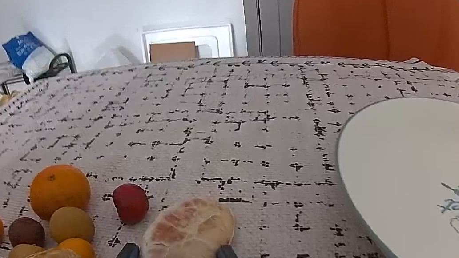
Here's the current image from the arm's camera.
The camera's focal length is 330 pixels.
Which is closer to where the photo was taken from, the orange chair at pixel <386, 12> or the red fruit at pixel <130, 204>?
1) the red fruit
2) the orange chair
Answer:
1
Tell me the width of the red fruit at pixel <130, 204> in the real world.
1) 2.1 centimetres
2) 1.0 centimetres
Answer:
1
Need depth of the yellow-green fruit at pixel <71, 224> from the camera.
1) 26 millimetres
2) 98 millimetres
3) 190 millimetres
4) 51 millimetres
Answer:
3
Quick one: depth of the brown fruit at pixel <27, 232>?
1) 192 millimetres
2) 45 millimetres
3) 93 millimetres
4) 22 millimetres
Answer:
1
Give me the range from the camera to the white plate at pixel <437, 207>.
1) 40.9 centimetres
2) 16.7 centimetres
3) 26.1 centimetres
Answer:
2
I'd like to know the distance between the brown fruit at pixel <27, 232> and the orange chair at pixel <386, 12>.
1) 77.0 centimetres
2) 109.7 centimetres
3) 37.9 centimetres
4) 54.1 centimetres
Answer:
1
